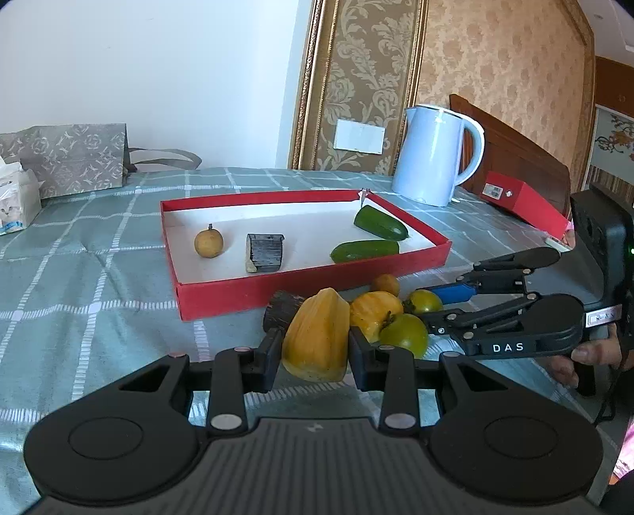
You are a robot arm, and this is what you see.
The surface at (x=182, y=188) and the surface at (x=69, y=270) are 28 cm apart.
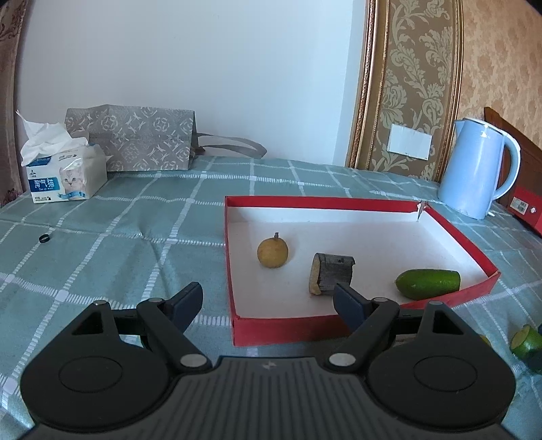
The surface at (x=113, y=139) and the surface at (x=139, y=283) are 35 cm apart.
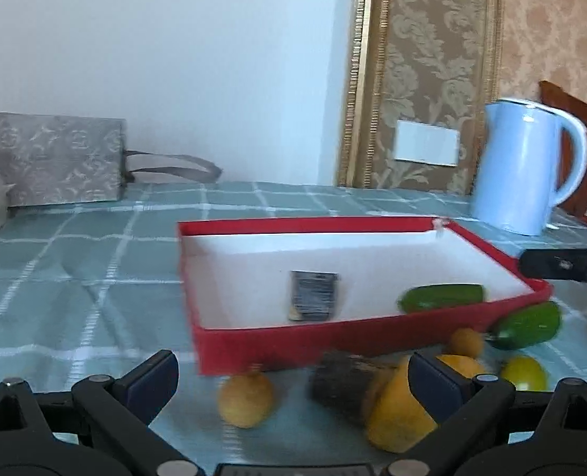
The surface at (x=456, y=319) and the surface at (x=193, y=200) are 42 cm apart.
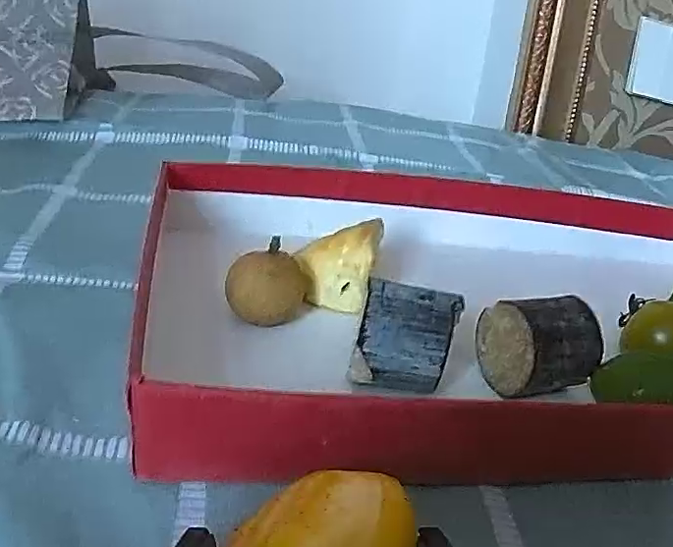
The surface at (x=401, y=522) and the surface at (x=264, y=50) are 73 cm apart.
